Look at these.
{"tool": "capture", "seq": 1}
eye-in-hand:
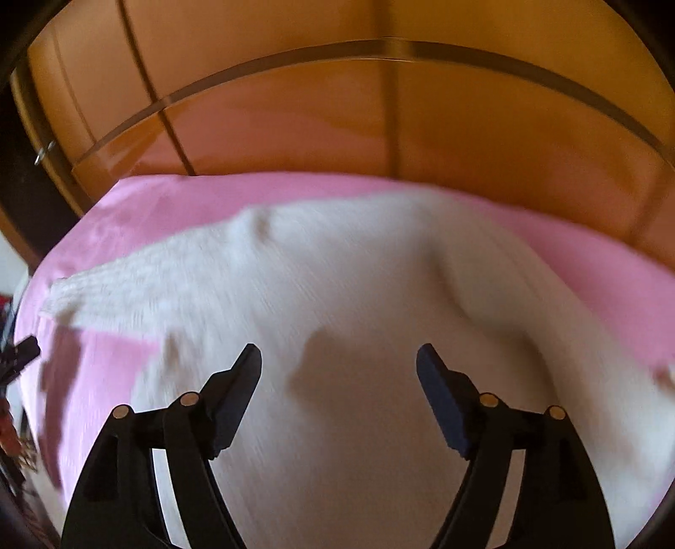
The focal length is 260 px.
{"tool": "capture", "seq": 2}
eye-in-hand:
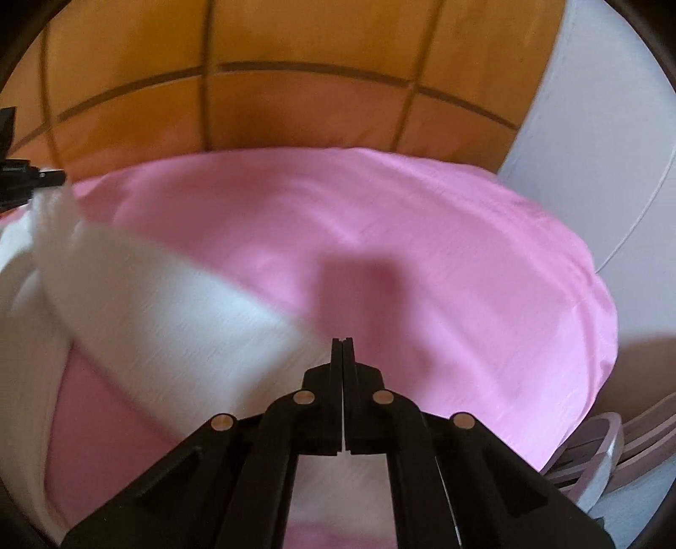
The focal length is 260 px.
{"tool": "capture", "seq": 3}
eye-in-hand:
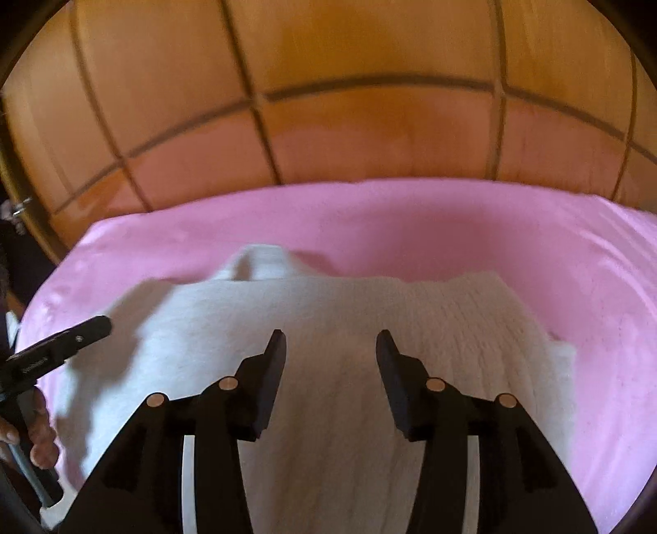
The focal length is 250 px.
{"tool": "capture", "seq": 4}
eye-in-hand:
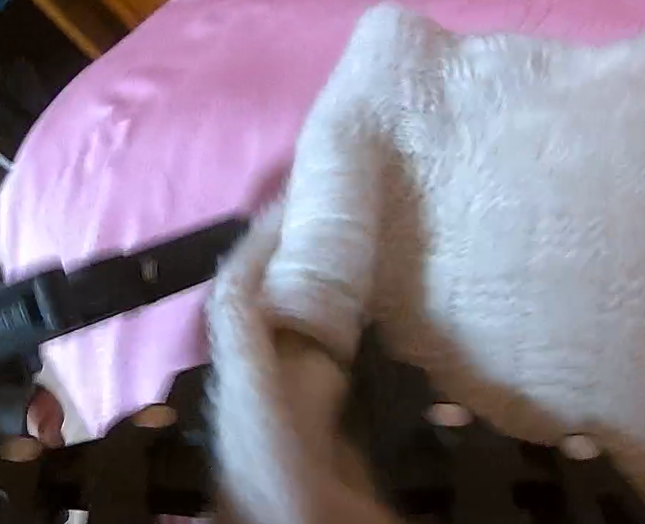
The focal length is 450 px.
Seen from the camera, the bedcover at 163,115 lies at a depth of 0.430 metres.
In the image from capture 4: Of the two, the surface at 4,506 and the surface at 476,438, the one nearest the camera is the surface at 4,506.
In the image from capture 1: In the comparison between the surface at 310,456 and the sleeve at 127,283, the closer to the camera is the surface at 310,456.
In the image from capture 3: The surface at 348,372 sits 0.157 metres from the camera.
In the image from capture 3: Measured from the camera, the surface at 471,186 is 0.320 metres away.
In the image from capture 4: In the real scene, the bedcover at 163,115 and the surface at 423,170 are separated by 0.377 metres, point to point.
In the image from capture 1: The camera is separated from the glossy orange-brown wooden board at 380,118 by 0.221 metres.
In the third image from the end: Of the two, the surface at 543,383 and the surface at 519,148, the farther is the surface at 519,148.
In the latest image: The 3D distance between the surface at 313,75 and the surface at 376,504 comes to 0.333 metres.
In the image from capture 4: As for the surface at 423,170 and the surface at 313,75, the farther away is the surface at 313,75.
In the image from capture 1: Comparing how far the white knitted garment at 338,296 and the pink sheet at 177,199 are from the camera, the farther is the pink sheet.
